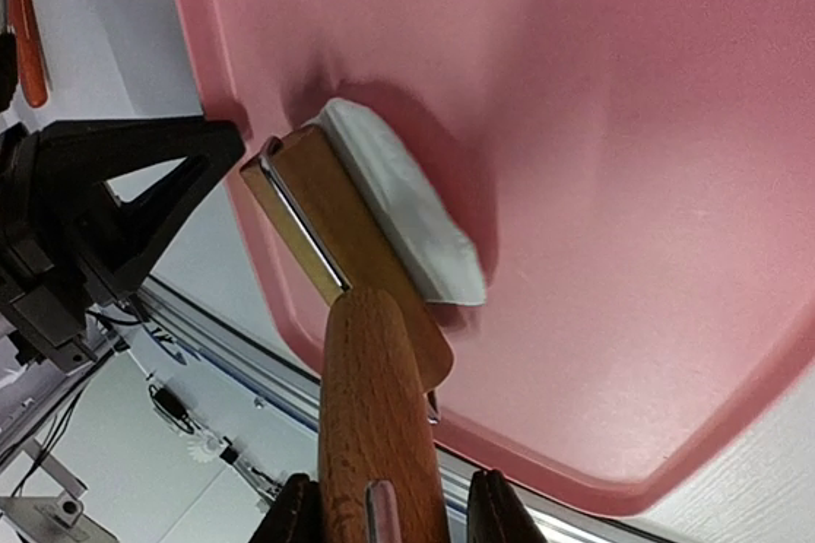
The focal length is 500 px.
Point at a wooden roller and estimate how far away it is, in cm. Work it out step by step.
Position in the image: (374, 422)
Opposite edges: (320, 432), (428, 426)
Apparent span = sqrt((428 - 320)**2 + (432 - 426)**2) = 108 px
Actual span ~ 2.4 cm
Depth = focal length * actual span / apparent span = 500 * 2.4 / 108 = 11.1 cm
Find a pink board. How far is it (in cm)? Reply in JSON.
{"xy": [630, 79], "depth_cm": 9.6}
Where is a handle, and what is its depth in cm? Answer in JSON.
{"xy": [24, 18], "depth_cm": 23.0}
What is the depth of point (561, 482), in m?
0.23
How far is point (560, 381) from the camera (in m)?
0.18
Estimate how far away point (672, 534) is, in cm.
21.8
